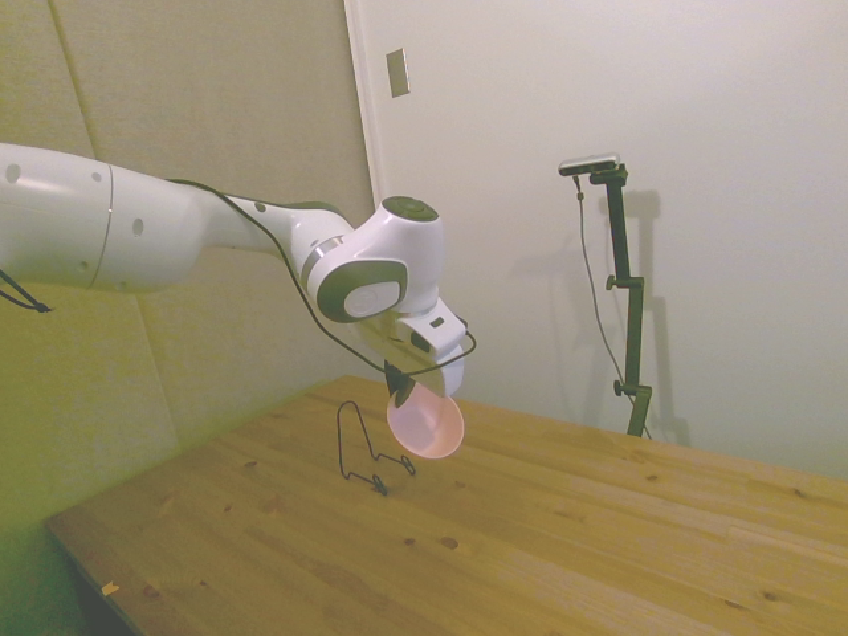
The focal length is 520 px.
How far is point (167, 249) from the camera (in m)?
0.443
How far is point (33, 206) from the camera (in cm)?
37.9
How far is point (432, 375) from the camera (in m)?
0.712
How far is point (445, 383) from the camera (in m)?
0.696
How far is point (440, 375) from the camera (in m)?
0.691
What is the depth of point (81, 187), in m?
0.399
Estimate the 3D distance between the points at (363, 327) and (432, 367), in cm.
13.4
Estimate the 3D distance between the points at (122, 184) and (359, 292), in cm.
24.9
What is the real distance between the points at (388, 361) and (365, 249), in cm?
24.4
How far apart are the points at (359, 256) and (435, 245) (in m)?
0.095
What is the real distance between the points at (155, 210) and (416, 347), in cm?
35.9
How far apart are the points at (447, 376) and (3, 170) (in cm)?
49.5
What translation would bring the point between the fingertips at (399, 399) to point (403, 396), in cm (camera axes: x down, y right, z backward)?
-0.7, 0.7, 1.8
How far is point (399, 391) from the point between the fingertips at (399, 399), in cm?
3.7
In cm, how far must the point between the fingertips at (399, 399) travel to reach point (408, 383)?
5.2
